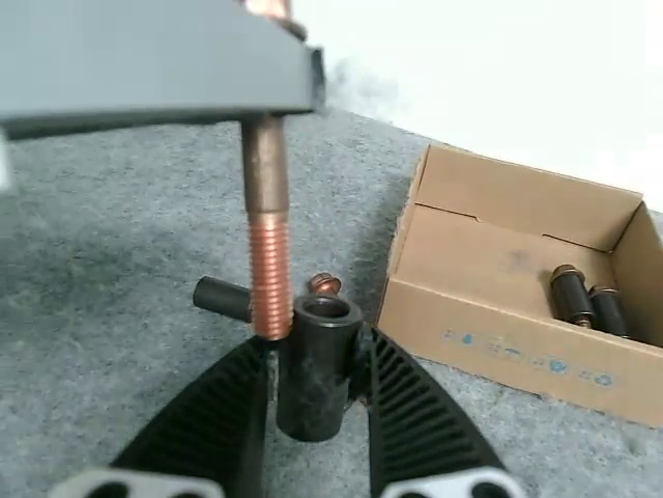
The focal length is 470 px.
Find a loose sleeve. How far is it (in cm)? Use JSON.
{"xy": [223, 297], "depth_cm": 25.4}
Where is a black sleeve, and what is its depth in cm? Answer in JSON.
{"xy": [314, 399], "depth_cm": 11.6}
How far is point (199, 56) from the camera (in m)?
0.063
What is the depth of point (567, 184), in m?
0.325
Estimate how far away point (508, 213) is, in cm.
34.9
